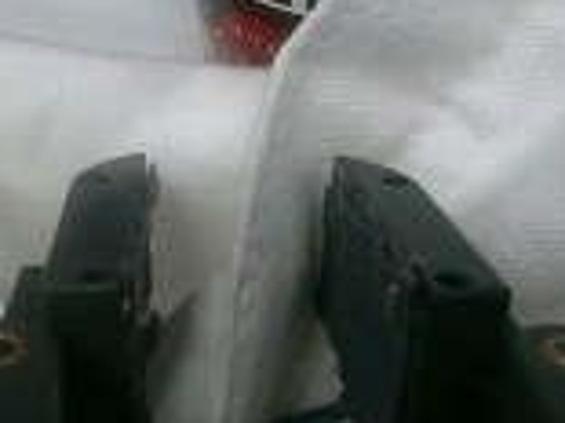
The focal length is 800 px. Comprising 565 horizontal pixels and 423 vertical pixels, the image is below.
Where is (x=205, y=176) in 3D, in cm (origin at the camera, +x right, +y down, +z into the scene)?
(-0.9, -0.4, 9.4)

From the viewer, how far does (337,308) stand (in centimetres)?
9.0

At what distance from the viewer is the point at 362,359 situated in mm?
83

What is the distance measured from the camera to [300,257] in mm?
93

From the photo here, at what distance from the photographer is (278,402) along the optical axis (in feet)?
0.329

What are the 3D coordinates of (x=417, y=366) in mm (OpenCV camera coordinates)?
(11, 13, 72)

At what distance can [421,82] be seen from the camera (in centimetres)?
9.0

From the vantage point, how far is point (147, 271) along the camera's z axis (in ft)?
0.266

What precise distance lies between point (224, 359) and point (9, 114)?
4.2cm

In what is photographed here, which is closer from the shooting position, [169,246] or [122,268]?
[122,268]

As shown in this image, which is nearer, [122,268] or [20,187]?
[122,268]

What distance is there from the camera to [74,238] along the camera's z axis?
75mm

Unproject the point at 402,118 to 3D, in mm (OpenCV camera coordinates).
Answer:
(13, -10, 92)

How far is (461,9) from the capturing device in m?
0.083

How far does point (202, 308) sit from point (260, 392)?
1.2 centimetres

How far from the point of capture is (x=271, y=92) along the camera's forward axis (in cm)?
8.5

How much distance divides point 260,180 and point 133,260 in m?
0.018

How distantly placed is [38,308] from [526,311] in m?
0.054

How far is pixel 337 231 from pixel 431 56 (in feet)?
0.069
